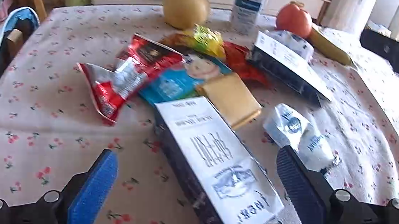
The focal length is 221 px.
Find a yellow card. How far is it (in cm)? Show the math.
Position in the image: (229, 95)
Endpoints: (214, 78), (247, 123)
Span in pixels = sqrt((247 - 214)**2 + (123 - 78)**2) = 56 px
Actual span ~ 6.3 cm
Depth = focal length * actual span / span in pixels = 221 * 6.3 / 56 = 24.9 cm
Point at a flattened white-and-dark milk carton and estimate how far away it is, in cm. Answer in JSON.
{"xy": [217, 165], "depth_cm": 15.7}
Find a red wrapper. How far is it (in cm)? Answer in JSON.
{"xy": [131, 75], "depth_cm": 22.9}
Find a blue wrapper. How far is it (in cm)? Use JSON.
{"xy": [178, 79], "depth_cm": 24.7}
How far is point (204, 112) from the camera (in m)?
0.197
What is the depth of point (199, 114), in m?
0.193
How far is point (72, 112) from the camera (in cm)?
20.8
